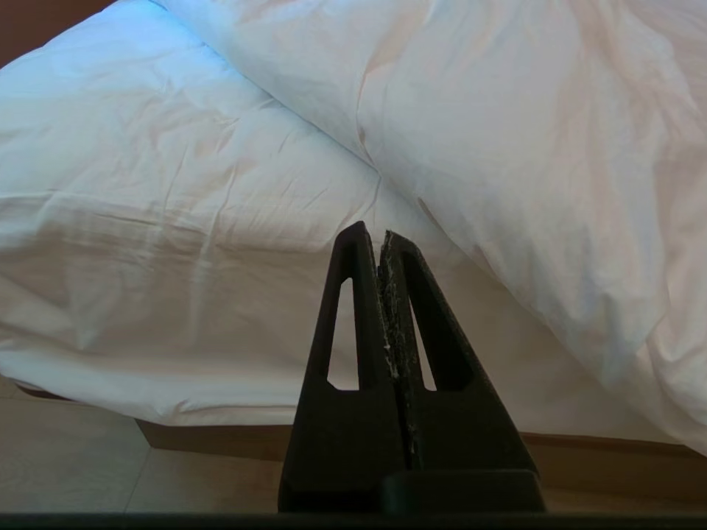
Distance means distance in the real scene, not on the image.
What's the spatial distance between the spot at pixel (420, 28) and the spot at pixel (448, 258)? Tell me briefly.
Best guess: 21.3 centimetres.

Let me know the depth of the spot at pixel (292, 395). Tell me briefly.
51.1 centimetres from the camera.

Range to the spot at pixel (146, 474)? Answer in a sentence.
That's 76.7 centimetres.

